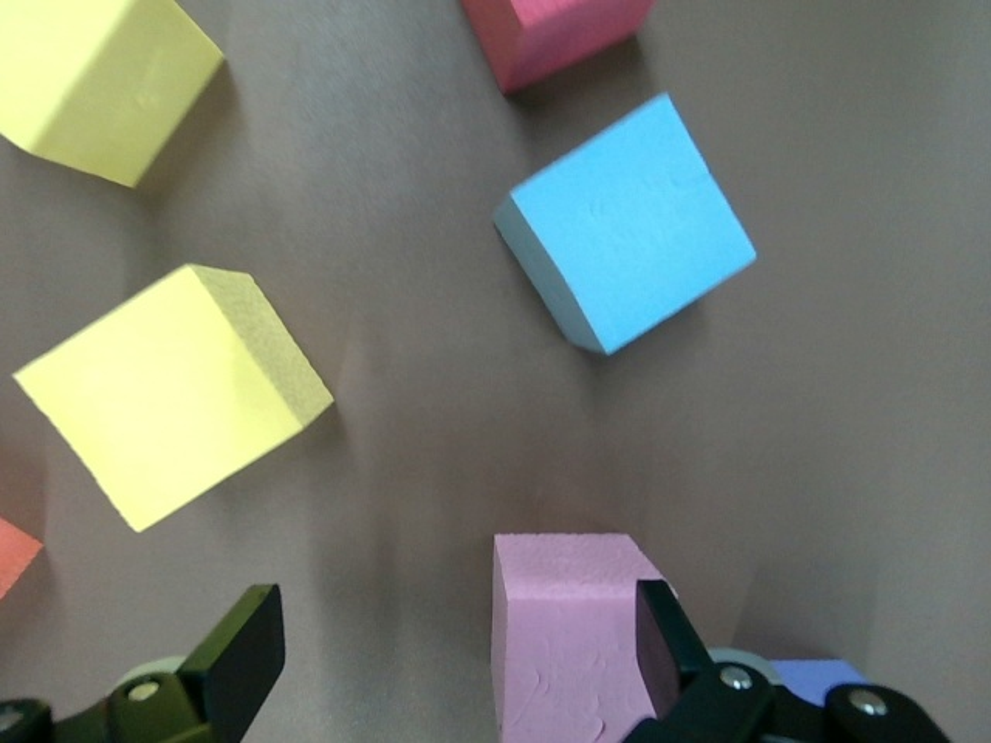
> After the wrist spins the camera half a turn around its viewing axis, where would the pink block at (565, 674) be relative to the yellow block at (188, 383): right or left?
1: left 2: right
1: left
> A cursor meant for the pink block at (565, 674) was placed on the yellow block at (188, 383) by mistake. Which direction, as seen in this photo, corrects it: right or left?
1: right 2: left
1: right
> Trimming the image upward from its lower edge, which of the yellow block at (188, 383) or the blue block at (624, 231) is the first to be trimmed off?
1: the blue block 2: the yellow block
2: the yellow block
